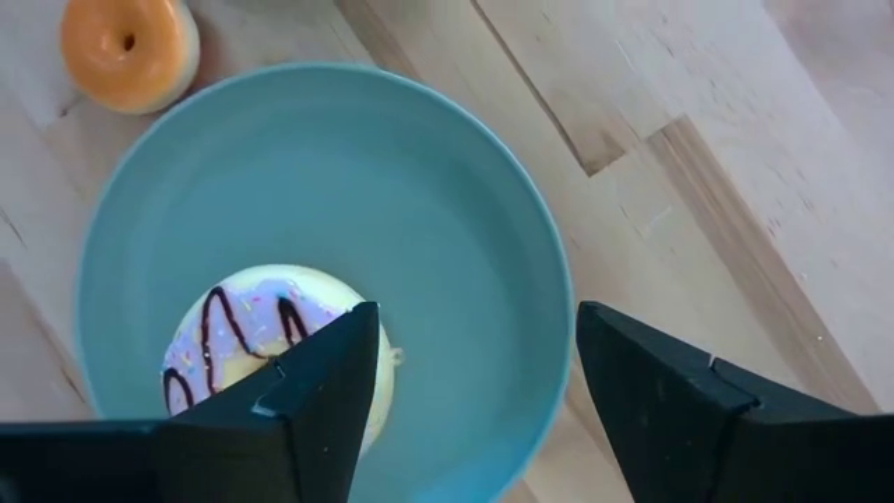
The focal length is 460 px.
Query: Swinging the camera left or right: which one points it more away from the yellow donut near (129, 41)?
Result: right
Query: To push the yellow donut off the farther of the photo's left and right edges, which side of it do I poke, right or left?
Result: left
